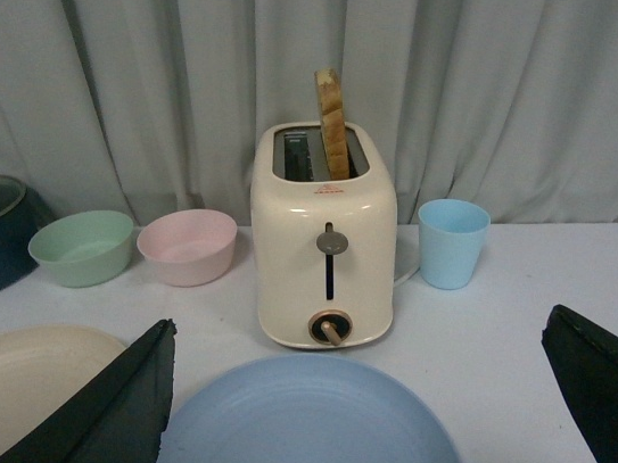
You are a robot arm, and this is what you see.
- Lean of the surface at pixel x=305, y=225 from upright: 19°
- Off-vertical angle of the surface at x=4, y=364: 66°
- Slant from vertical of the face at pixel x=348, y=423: 87°
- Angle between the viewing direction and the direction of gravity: 57°
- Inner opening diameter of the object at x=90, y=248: 4 inches
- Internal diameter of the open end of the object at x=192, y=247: 4 inches
